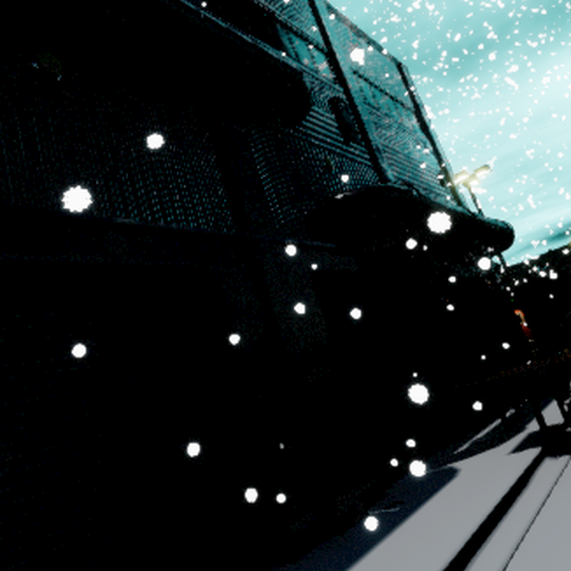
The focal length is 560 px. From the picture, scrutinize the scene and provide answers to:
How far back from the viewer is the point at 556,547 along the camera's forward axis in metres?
6.69

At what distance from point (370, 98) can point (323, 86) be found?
4490mm

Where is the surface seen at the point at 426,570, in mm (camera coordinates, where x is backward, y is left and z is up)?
(-6244, -1432, -2880)

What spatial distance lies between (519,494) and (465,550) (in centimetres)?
253

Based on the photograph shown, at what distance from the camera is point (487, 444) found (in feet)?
42.7

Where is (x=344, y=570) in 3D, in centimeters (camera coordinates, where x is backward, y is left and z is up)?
(-721, -68, -335)

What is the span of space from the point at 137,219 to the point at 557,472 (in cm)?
775

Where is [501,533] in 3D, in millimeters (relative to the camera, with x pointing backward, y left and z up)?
(-7428, -2632, -2973)

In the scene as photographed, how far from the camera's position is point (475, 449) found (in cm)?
1284

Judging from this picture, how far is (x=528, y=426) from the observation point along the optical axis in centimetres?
1368

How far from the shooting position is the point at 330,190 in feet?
45.8

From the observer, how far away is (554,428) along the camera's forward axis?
12.2 metres

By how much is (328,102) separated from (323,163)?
3275 mm

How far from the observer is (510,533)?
735 cm

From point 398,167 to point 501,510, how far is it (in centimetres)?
1334

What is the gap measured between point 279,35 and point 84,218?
10987 mm

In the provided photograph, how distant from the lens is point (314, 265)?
10.9 meters

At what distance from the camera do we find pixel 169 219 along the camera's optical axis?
8.59 m
